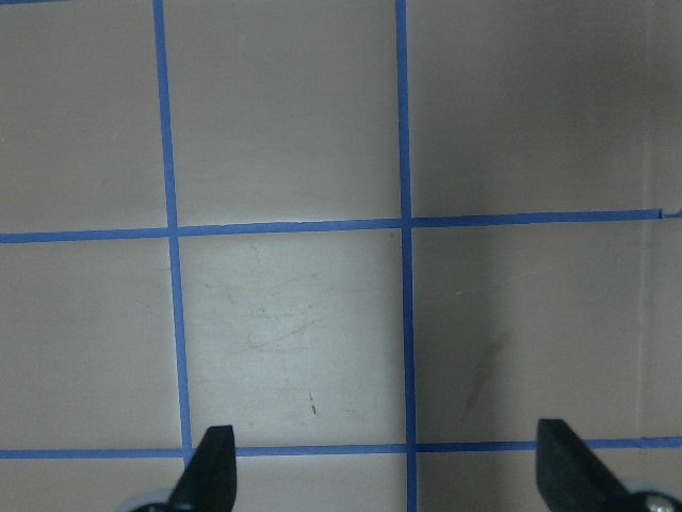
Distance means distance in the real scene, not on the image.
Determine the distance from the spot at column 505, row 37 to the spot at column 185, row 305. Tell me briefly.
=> The distance is about 16.5 in.
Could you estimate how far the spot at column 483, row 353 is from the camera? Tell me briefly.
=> 20.2 in or so.
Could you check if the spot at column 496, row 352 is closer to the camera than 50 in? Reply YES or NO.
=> YES
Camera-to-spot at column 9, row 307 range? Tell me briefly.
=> Its depth is about 20.6 in.
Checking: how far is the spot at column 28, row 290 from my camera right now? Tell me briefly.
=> Maybe 20.6 in.
